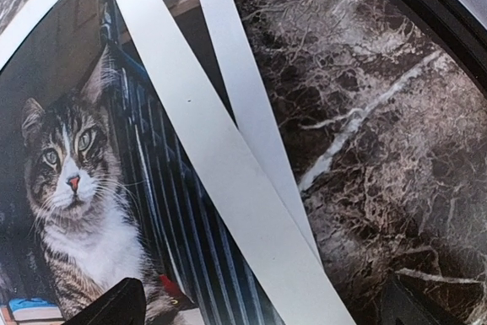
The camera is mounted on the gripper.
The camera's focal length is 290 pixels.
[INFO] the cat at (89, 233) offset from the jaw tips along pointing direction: 4.1 centimetres
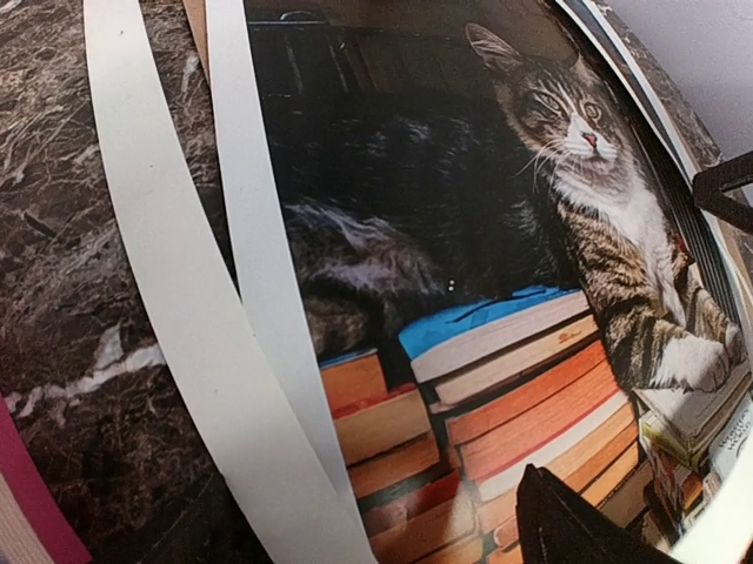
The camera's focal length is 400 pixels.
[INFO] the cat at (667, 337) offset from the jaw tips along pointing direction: 7.1 centimetres
